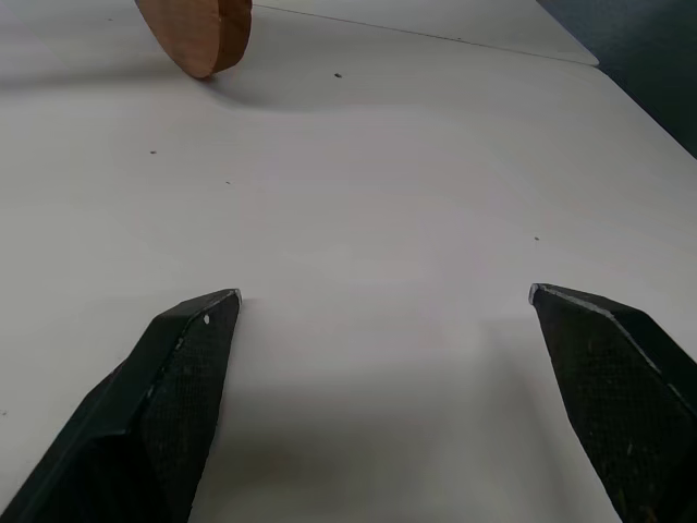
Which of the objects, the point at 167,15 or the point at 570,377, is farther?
the point at 167,15

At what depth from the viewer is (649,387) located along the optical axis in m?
0.06

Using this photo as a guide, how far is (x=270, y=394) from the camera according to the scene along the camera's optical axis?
98 mm

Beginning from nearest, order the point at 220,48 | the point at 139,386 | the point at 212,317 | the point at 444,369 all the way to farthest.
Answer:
the point at 139,386
the point at 212,317
the point at 444,369
the point at 220,48

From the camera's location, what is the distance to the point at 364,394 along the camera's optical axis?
0.342 ft

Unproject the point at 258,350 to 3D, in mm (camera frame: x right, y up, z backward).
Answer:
(-21, -22, -105)

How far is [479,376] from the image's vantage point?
4.37 inches

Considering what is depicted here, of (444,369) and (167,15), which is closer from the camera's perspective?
(444,369)

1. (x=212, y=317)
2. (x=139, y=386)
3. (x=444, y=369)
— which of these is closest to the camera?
(x=139, y=386)

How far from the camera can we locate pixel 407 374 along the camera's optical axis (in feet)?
0.36

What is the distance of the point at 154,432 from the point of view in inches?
2.37

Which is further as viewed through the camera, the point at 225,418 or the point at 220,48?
the point at 220,48

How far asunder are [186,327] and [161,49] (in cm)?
17.1

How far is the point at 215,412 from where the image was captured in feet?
0.28

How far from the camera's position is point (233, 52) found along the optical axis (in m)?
0.15

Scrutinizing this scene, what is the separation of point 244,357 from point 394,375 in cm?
3.8

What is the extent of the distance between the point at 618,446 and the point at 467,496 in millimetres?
36

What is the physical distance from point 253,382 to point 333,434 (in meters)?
0.02

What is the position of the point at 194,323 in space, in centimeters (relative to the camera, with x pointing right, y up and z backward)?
(-2.7, -1.1, -7.5)

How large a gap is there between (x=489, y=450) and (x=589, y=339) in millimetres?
38

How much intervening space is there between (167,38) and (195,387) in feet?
0.50

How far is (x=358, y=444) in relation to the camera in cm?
9.6

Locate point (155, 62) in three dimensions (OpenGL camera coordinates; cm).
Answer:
(-8.4, 8.7, -18.6)
